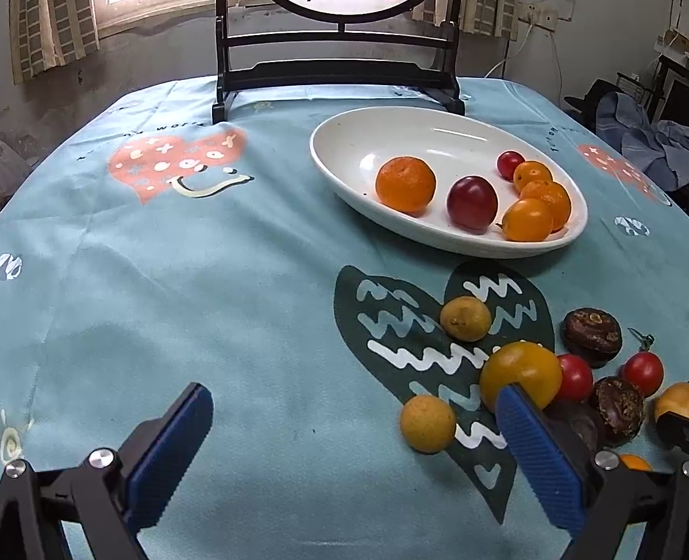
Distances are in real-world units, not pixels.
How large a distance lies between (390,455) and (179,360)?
12.0 centimetres

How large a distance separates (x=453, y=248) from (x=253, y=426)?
0.158 meters

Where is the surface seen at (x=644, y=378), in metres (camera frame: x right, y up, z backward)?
(0.181, -0.059, -0.150)

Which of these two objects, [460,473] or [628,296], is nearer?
[460,473]

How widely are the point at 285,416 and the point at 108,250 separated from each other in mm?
189

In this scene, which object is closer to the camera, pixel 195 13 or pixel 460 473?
pixel 460 473

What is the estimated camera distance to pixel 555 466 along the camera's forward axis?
0.067 metres

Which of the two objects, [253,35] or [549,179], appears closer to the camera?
[549,179]

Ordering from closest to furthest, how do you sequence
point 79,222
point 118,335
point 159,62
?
point 118,335
point 79,222
point 159,62

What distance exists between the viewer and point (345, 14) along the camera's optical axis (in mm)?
401

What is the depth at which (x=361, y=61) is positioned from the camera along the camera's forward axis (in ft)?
1.510

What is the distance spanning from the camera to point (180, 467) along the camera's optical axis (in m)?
0.082

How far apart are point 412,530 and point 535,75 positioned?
1.440m

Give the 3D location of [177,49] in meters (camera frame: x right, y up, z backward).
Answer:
(-0.526, 0.722, -0.842)

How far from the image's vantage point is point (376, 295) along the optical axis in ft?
0.667

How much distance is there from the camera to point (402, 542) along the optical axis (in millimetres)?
117

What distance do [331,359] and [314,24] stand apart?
3.576ft

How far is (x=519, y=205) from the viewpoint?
0.234m

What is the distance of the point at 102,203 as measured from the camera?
0.872ft

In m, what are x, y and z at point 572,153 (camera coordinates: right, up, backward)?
(0.314, 0.176, -0.392)

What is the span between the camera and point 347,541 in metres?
0.117

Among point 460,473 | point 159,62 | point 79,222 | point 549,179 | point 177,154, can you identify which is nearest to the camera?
point 460,473

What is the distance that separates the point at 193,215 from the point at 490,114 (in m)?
0.464
